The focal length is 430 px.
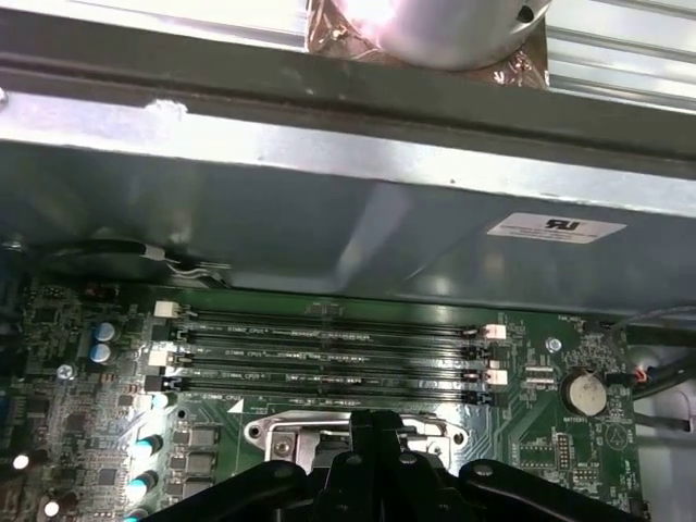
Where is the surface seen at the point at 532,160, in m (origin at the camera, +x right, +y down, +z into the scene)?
(0.029, -0.016, 0.067)

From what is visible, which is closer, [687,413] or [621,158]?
[621,158]

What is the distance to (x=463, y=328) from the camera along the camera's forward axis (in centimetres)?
21.2

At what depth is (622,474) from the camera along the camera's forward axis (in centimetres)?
21.1

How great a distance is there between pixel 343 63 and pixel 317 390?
159 millimetres

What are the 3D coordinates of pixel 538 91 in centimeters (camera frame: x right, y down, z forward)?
(3.1, -2.8, 6.8)

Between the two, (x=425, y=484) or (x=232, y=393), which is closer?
(x=425, y=484)

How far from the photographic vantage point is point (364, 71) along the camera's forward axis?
6.4 cm

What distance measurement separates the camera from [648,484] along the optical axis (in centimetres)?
22.6

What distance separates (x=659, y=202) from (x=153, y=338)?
173 mm

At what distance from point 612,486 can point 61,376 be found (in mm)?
260

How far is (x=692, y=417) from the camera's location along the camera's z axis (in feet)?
0.78

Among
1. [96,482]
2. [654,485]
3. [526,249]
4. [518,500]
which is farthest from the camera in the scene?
[654,485]

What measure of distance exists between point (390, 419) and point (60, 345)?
0.15 m

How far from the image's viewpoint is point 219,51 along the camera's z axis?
0.201 feet

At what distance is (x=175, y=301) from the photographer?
0.642 feet

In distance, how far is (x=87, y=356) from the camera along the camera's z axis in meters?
0.19

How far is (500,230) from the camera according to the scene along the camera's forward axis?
0.11m

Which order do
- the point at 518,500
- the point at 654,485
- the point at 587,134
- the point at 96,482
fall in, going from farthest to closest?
1. the point at 654,485
2. the point at 96,482
3. the point at 518,500
4. the point at 587,134

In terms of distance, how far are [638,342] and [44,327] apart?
0.31 m

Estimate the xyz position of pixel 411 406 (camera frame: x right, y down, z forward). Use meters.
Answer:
(0.031, 0.065, 0.201)

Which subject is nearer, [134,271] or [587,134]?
[587,134]

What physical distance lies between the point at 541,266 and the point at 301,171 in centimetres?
11.1
